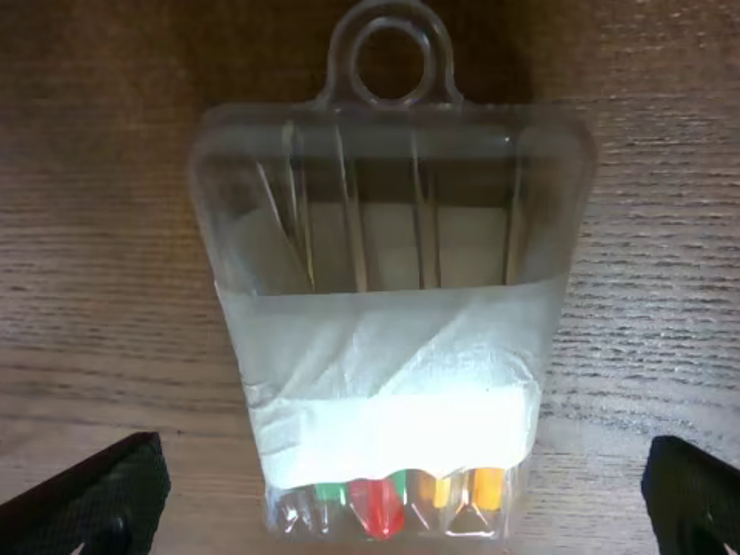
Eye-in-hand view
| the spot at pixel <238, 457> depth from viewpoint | 0.162 m |
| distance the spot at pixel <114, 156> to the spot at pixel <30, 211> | 0.031 m |
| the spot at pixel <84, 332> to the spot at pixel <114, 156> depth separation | 0.025 m |
